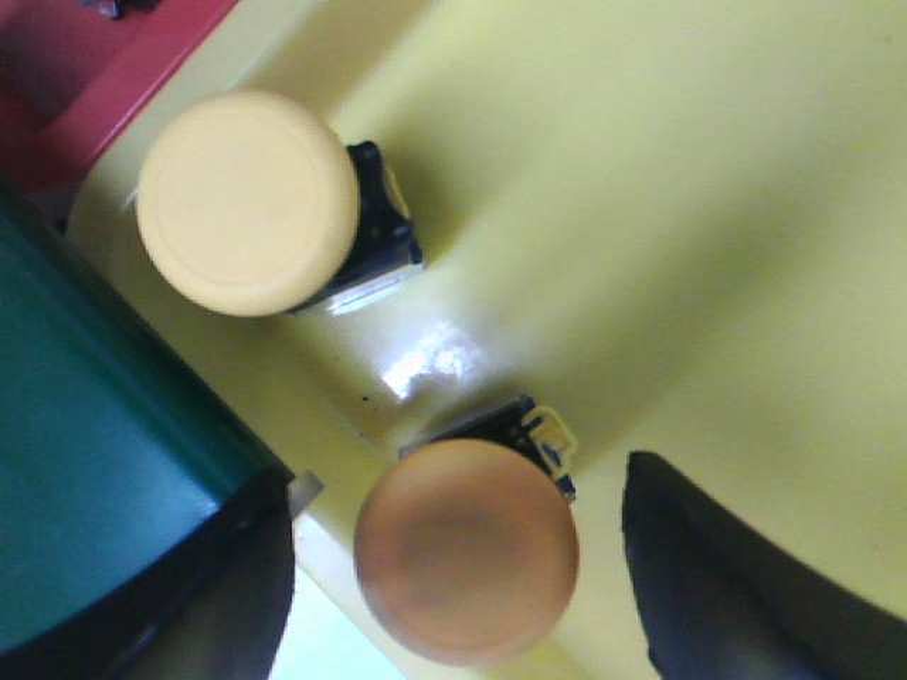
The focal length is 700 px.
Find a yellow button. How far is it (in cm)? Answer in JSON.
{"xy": [466, 550], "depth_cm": 11.2}
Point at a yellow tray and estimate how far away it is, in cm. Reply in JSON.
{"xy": [680, 213], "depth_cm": 18.7}
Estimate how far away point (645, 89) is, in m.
0.19
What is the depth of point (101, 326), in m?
0.14
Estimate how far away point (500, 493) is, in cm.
11.3
